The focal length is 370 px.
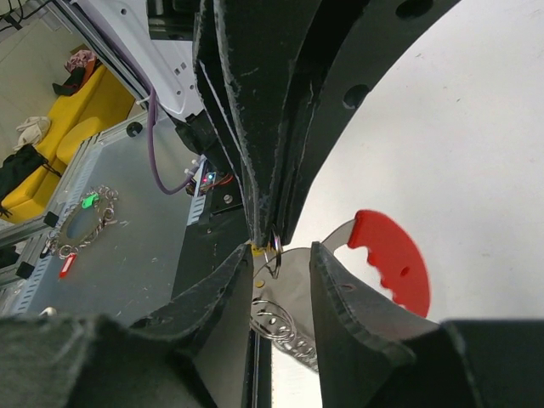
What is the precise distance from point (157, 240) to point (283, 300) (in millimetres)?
464

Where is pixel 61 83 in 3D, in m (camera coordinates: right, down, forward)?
(-1.747, -1.000, 3.094)

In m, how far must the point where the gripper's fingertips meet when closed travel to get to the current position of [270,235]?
0.010

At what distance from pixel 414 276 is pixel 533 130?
31.1 cm

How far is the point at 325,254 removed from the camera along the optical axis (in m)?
0.125

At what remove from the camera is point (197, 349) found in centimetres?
5.4

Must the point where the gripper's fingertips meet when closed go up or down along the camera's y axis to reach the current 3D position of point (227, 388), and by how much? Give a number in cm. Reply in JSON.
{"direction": "down", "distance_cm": 2.1}

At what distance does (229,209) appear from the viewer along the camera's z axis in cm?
55.3

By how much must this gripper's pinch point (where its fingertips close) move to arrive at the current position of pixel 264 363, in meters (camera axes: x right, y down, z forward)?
(-0.011, 0.147, 0.232)

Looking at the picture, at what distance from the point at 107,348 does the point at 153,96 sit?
1.783ft

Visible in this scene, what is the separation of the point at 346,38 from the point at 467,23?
59.3 centimetres

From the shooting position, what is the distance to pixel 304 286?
6.91 inches

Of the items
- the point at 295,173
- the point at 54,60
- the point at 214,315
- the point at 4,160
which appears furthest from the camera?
the point at 54,60

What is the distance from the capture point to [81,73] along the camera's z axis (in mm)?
3045

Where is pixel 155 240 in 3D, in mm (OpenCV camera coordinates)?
(-189, 60, 599)

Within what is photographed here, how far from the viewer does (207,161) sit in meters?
0.638

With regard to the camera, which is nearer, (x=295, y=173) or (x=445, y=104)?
(x=295, y=173)

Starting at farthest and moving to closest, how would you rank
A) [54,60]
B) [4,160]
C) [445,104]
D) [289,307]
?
1. [54,60]
2. [4,160]
3. [445,104]
4. [289,307]

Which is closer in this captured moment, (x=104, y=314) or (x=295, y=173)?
(x=295, y=173)

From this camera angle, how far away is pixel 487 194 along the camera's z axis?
0.375m

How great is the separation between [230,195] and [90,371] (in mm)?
540

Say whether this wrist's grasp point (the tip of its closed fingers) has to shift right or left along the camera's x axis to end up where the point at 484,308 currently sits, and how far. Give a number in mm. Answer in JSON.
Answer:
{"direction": "right", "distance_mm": 183}

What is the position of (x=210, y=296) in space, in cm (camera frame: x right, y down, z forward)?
(-1.5, 2.3, 9.0)

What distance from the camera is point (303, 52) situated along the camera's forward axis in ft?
0.324

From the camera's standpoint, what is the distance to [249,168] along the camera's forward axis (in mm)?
127

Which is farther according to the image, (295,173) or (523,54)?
(523,54)

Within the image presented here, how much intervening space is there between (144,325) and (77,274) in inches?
26.34
